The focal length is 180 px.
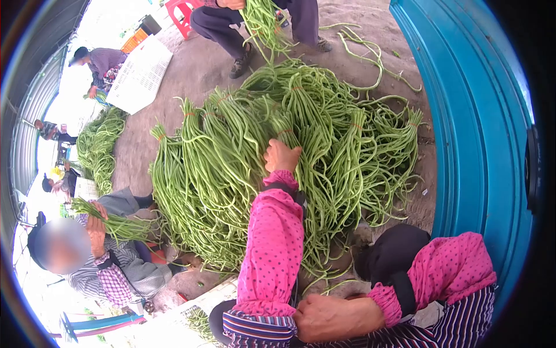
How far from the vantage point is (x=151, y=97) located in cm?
107.7

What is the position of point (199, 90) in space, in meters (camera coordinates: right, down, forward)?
(-0.424, -0.487, 0.968)

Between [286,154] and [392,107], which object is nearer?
[286,154]

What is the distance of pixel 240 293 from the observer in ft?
0.673

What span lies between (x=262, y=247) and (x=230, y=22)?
0.910 metres

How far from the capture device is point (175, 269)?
2.176ft

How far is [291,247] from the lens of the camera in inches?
10.80

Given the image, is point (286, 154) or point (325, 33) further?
point (325, 33)

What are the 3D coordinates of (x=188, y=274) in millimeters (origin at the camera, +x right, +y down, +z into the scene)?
(-411, 547, 746)

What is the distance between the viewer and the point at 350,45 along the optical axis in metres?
0.725

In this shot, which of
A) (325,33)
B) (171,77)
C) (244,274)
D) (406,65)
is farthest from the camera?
(171,77)

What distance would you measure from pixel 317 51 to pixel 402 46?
564 millimetres

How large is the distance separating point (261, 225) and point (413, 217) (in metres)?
0.641

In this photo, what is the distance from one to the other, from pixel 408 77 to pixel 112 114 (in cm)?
231.1

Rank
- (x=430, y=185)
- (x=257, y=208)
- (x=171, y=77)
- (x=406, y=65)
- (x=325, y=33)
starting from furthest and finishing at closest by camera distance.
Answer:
(x=171, y=77)
(x=325, y=33)
(x=406, y=65)
(x=430, y=185)
(x=257, y=208)

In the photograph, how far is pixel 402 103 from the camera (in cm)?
58.2

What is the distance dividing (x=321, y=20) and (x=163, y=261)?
1804 mm

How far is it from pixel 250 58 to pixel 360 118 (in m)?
0.698

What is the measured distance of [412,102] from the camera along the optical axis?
568mm

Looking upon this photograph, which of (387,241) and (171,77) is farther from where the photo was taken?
(171,77)

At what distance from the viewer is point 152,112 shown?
1.099 m

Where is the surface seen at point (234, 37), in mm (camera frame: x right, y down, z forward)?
(-166, -665, 701)

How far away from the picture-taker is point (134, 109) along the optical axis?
3.725 feet
